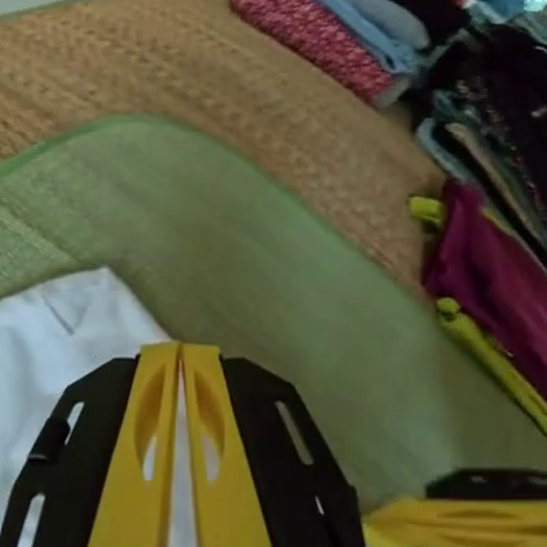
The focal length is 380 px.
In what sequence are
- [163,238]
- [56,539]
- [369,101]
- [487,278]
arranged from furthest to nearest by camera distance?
[369,101] > [487,278] > [163,238] > [56,539]

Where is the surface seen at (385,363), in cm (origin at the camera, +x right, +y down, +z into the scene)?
(11.2, 8.3, 36.2)

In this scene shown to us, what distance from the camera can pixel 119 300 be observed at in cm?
23.7

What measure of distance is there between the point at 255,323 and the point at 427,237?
1.165ft

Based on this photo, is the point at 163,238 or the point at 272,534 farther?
the point at 163,238

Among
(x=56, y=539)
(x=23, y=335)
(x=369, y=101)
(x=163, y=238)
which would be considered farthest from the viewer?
(x=369, y=101)

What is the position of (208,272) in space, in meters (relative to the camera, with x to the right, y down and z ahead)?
(-0.052, -0.001, 0.307)

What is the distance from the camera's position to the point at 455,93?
2.348 ft

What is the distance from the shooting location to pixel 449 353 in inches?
16.89

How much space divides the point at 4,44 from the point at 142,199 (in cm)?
32.6

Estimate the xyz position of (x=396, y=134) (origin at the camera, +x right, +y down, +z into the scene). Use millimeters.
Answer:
(249, -280, 743)

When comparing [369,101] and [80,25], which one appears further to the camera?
[369,101]

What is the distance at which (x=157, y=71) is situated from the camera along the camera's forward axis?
1.518 feet

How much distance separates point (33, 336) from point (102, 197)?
14.1 cm

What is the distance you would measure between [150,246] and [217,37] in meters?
0.516

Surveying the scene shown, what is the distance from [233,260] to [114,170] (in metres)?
0.133

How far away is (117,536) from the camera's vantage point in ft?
0.177

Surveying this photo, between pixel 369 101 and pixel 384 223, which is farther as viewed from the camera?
pixel 369 101

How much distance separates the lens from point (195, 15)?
2.125 feet

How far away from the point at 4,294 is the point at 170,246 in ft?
0.440

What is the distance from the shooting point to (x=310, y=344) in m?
0.324

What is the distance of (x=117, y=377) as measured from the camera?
0.314 ft

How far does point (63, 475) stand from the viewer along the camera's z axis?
0.063 metres
